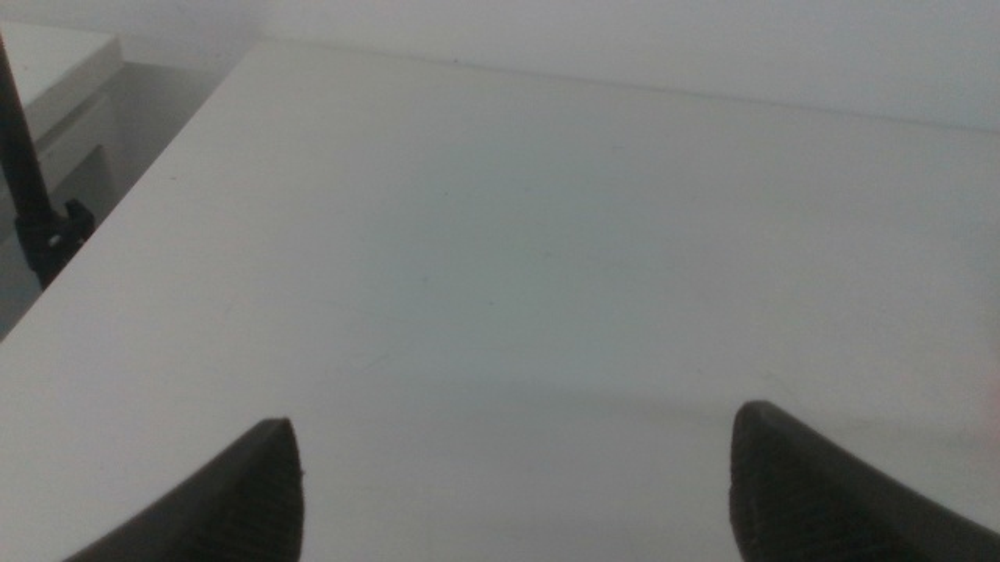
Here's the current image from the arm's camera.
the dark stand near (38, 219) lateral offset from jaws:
left 274 millimeters
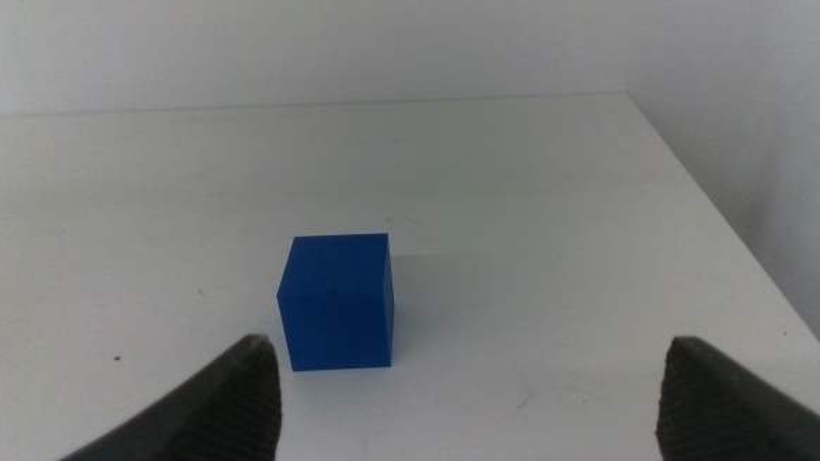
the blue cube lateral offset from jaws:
left 54 millimeters
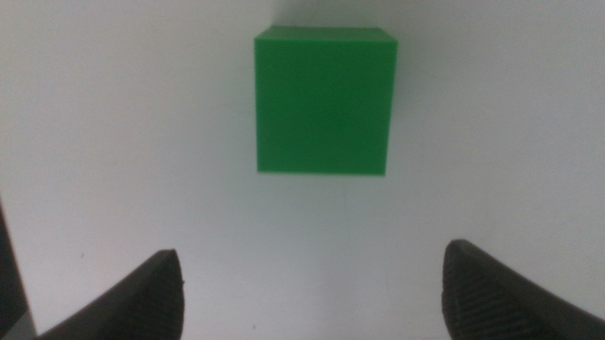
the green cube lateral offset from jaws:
right 3 millimeters
